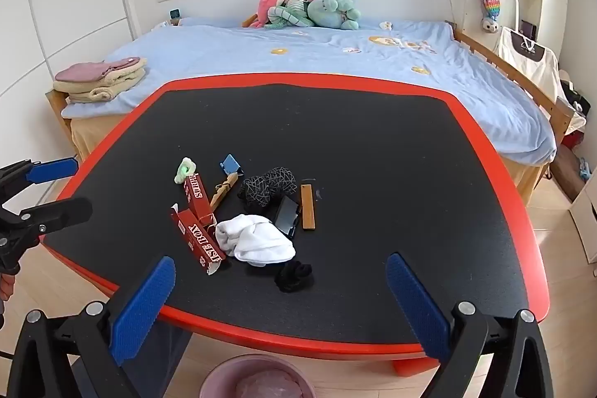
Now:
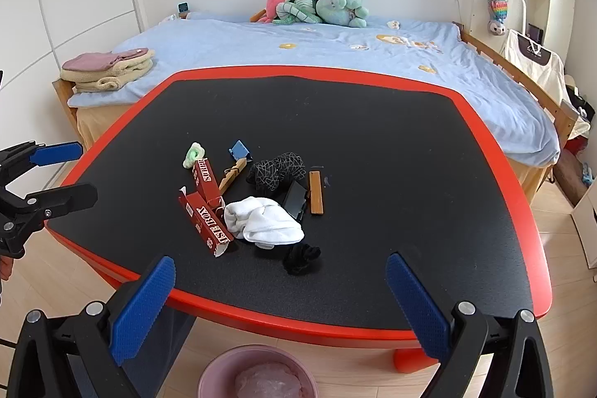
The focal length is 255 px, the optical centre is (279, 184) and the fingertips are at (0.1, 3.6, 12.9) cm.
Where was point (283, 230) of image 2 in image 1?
[274, 248]
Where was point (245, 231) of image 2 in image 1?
[236, 250]
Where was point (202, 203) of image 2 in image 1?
[194, 220]
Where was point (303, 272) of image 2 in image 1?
[295, 289]
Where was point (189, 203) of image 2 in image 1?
[180, 220]
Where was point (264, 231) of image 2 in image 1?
[255, 250]
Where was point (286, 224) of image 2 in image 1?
[277, 242]
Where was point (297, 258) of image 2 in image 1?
[288, 275]
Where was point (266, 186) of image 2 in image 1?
[256, 202]
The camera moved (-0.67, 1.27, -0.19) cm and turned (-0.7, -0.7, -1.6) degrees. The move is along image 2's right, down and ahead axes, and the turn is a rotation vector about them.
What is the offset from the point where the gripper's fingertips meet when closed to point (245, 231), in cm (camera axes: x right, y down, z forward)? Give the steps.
In image 1: (236, 250)
Lens distortion: too large to triangulate
Depth ≈ 20.6 cm
Right of the camera = (x − centre x) × depth / focal length = (245 − 279) × 20.6 / 255 = -2.7 cm
Down from the camera = (y − centre y) × depth / focal length = (231 − 184) × 20.6 / 255 = 3.8 cm
From the fingertips = (right, down, depth) − fingertips = (-2.7, 3.8, 20.6) − (0.1, 3.6, 12.9) = (-2.8, 0.2, 7.7) cm
Between the fingers? no
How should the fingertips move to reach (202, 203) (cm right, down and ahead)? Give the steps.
In image 1: (194, 220)
Lens distortion: too large to triangulate
Depth ≈ 25.6 cm
Right of the camera ≈ -8.0 cm
Down from the camera ≈ 1.9 cm
From the fingertips = (right, down, depth) − fingertips = (-8.0, 1.9, 25.6) − (0.1, 3.6, 12.9) = (-8.1, -1.7, 12.7) cm
Between the fingers? no
